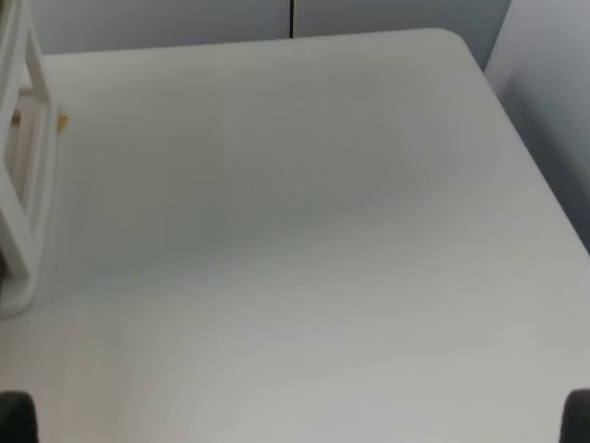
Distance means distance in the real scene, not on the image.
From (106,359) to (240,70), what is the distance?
0.985 ft

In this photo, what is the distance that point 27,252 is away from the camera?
0.426 m

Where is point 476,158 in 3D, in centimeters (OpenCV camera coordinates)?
(14.5, -5.0, 55.5)

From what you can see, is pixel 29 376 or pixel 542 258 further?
pixel 542 258

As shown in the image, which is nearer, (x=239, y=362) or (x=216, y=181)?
(x=239, y=362)

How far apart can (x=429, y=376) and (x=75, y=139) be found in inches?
12.67

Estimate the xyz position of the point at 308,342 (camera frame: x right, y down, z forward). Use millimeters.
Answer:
(9, 77, 431)

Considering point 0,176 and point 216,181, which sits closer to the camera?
point 0,176

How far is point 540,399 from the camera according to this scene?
419 millimetres

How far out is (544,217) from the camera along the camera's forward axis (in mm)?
519

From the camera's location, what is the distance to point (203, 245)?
47.6 centimetres

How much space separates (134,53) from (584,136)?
1.372ft

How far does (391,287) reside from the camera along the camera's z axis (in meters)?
0.464

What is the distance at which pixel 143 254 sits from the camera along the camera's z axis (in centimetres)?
46.7

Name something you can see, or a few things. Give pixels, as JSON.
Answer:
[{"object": "cabinet", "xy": [12, 178]}]

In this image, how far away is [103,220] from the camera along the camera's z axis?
484 millimetres

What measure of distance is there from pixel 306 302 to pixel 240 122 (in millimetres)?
183

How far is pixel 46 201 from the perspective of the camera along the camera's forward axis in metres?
0.484
